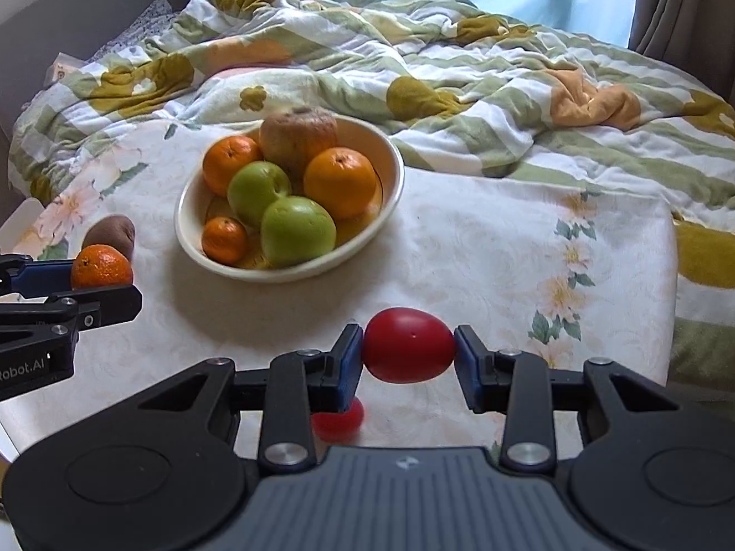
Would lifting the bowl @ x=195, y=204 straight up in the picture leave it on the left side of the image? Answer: yes
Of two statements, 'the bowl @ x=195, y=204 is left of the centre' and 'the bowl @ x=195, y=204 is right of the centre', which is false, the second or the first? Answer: the second
